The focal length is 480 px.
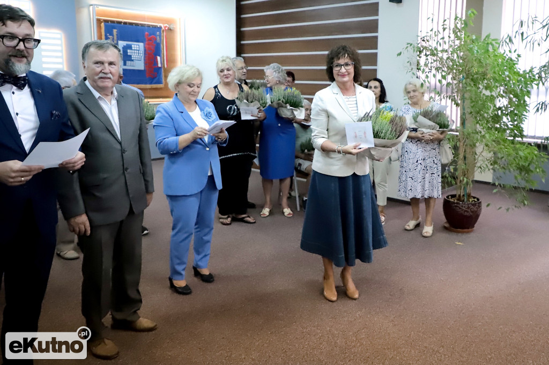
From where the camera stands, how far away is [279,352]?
272 cm

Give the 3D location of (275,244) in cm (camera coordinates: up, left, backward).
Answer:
(-59, -1, -461)

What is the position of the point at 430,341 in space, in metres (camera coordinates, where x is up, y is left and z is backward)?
(-0.93, -0.91, -2.83)

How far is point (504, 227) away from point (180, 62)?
6.07 metres

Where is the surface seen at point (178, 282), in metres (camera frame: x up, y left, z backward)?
(-0.73, 0.69, -3.49)

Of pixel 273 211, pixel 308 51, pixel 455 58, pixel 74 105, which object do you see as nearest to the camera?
pixel 74 105

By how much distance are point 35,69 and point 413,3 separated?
17.2ft

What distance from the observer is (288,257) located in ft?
14.0

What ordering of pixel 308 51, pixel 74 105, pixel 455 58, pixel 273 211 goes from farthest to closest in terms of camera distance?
pixel 308 51 → pixel 273 211 → pixel 455 58 → pixel 74 105

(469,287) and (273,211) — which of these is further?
(273,211)

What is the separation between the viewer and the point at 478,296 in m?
3.44

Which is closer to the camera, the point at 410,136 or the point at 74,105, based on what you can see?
the point at 74,105

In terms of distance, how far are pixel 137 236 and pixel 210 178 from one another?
2.72 feet

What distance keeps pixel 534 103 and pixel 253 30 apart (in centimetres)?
459

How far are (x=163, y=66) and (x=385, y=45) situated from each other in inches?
162

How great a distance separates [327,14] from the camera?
281 inches

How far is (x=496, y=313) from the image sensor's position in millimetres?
3193

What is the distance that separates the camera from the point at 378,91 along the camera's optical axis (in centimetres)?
566

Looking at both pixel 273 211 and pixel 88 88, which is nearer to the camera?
pixel 88 88

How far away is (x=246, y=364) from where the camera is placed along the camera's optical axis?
102 inches

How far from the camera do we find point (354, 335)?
2.91m

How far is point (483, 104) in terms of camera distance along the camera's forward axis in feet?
14.7

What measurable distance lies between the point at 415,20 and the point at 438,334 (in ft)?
13.6
